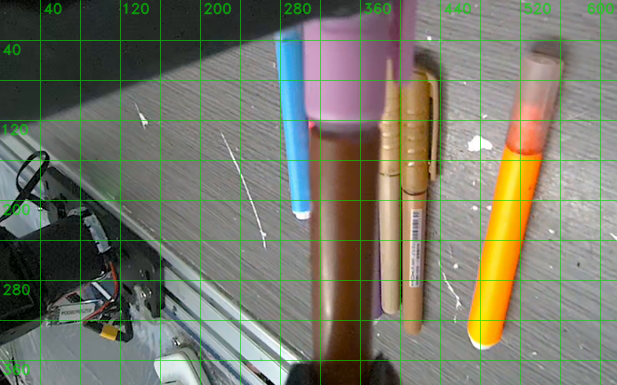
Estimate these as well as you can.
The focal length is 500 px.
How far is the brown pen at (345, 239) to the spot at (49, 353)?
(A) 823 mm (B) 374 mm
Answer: A
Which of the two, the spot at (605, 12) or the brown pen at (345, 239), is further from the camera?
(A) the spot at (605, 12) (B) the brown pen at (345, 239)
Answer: A
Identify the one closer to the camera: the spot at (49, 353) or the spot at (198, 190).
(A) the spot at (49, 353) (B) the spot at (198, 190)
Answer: B
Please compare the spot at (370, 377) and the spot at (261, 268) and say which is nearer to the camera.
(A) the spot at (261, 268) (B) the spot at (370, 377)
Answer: B
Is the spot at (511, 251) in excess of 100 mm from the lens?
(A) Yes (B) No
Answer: A
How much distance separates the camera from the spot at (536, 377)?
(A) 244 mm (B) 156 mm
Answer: A
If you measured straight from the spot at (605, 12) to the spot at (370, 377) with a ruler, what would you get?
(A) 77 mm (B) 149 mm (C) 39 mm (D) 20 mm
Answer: B
